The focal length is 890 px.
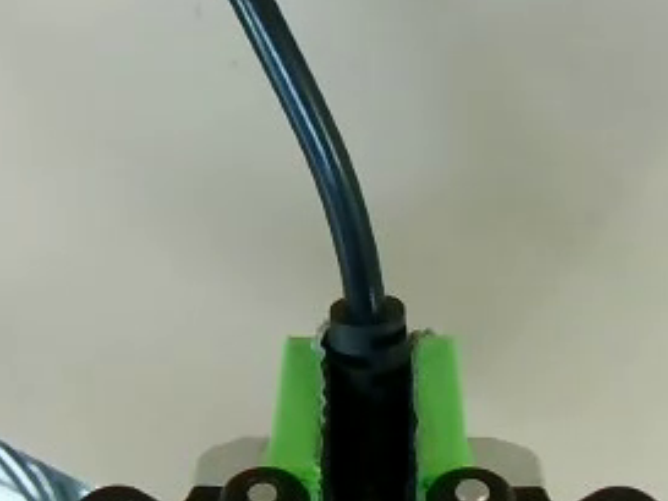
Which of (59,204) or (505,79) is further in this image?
(59,204)

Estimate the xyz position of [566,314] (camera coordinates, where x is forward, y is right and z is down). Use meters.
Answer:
(0.255, 0.068, 0.019)

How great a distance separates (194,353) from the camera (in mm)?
277

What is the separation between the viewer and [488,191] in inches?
9.52

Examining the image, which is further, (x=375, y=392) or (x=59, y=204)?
(x=59, y=204)

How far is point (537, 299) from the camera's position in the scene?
25.3 cm

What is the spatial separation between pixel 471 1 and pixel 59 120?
4.82 inches

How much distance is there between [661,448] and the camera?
0.888 feet

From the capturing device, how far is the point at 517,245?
0.25 metres

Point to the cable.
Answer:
(285,67)

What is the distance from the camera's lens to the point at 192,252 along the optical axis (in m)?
0.26

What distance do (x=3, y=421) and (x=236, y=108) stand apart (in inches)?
5.92

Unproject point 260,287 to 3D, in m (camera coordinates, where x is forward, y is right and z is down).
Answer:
(0.263, -0.022, 0.011)

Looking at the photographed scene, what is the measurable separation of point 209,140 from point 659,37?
0.413 feet

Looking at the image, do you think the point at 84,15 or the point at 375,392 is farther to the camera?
the point at 84,15

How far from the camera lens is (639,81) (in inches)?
8.78

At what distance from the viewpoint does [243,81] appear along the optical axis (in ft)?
0.78

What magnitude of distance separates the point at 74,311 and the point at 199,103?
8.4 cm
